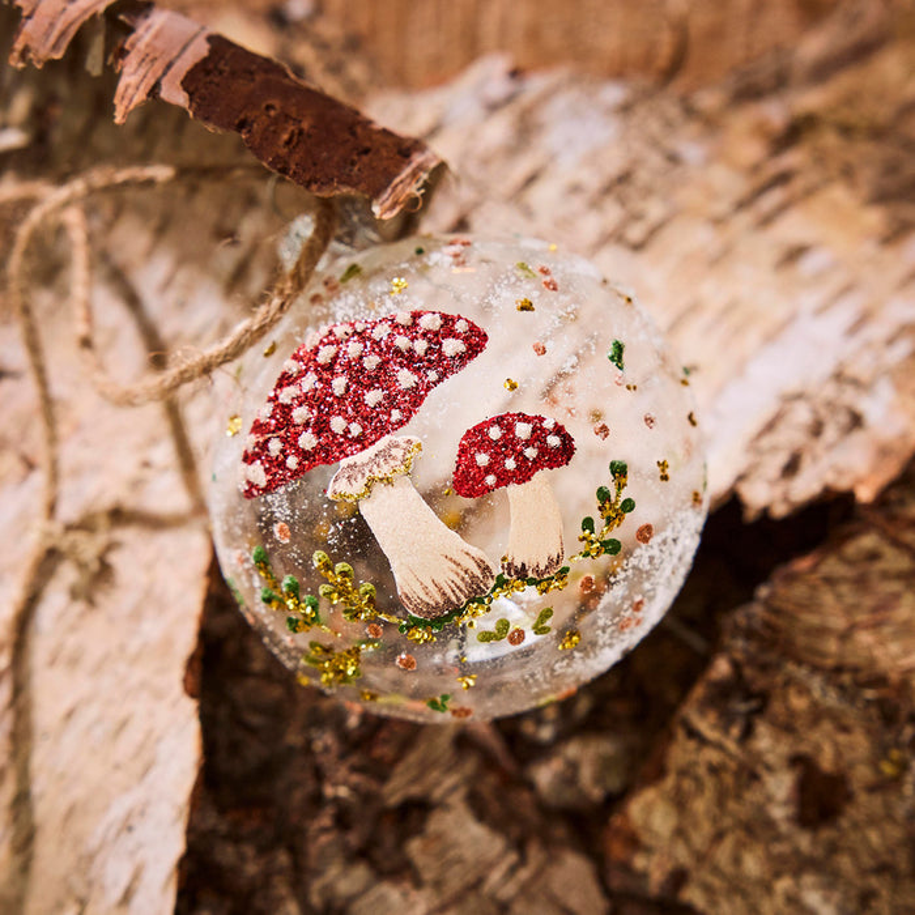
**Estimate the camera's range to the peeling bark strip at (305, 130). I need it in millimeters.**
177 mm.

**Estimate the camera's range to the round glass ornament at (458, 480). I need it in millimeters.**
164 mm.

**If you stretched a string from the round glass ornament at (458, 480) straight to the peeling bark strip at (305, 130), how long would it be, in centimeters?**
6.4 cm.

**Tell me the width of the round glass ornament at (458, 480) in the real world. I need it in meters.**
0.080 m.

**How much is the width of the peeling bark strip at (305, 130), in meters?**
0.015 m.

